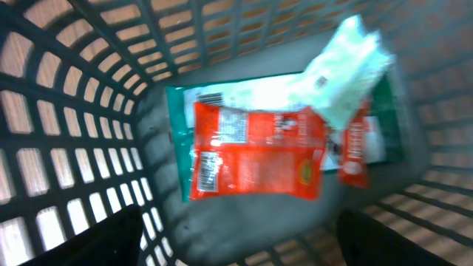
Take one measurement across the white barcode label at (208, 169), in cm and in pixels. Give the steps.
Physical size ≈ 4.3 cm
Edge pixels: (207, 191), (210, 152)
Size in the image = √((210 - 207)² + (191 - 152)²) = 39 px
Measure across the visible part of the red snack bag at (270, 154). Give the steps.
Physical size ≈ 15.0 cm
Edge pixels: (195, 151), (321, 157)
Size in the image = √((321 - 195)² + (157 - 151)²) = 126 px
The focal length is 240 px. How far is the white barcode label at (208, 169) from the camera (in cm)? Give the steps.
Distance from the camera = focal length · physical size / size in the image = 240 · 4.3 / 39 = 26.5 cm
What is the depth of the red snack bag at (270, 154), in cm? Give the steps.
Distance from the camera = focal length · physical size / size in the image = 240 · 15.0 / 126 = 28.6 cm
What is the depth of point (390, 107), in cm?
32.1
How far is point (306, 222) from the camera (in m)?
0.295
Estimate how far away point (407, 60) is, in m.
0.315
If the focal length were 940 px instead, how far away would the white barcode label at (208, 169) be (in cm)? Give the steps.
Distance from the camera = focal length · physical size / size in the image = 940 · 4.3 / 39 = 103.6 cm
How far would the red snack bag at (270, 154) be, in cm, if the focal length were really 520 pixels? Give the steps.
Distance from the camera = focal length · physical size / size in the image = 520 · 15.0 / 126 = 61.9 cm
